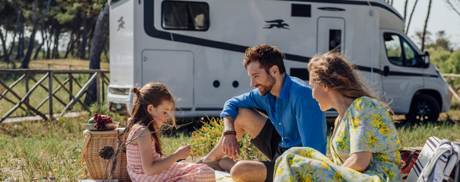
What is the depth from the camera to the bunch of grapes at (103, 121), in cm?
264.1
